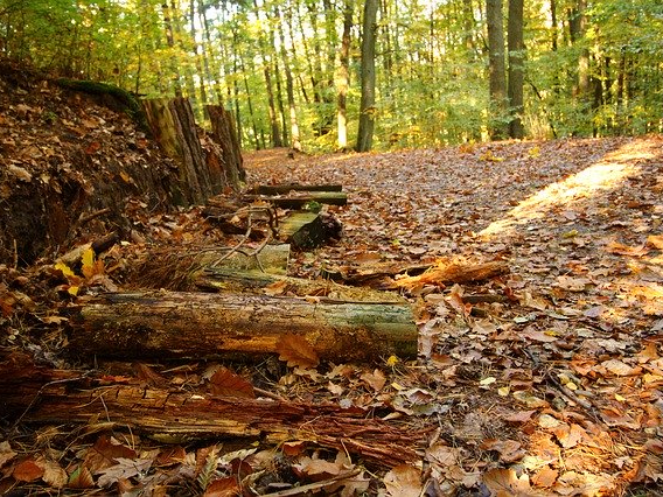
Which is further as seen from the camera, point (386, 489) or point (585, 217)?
point (585, 217)

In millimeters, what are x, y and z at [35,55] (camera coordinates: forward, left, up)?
(6011, 3885, 2536)

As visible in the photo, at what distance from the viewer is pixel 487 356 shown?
2.88 meters

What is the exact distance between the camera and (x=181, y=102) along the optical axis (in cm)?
656

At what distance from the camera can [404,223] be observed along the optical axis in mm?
6060

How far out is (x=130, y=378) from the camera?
7.77ft

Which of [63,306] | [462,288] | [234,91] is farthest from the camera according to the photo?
[234,91]

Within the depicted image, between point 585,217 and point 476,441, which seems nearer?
point 476,441

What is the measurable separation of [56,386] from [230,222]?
3287 mm

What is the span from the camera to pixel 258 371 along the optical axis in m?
2.60

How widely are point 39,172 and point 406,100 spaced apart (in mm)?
15511

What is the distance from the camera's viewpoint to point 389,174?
371 inches

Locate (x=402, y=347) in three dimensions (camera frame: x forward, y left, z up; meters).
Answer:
(2.75, -0.42, -0.59)

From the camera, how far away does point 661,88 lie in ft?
53.1

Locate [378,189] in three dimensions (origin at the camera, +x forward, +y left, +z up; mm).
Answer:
(8208, -844, 1053)

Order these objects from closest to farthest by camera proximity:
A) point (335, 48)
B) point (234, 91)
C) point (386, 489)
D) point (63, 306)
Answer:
1. point (386, 489)
2. point (63, 306)
3. point (335, 48)
4. point (234, 91)

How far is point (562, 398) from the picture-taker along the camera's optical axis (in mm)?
2469

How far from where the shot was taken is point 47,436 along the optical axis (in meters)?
2.02

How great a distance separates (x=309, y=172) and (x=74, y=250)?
7638 millimetres

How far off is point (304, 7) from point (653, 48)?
12.7m

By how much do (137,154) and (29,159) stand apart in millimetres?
1673

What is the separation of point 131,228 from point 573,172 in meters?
6.96

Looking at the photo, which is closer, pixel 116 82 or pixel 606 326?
pixel 606 326
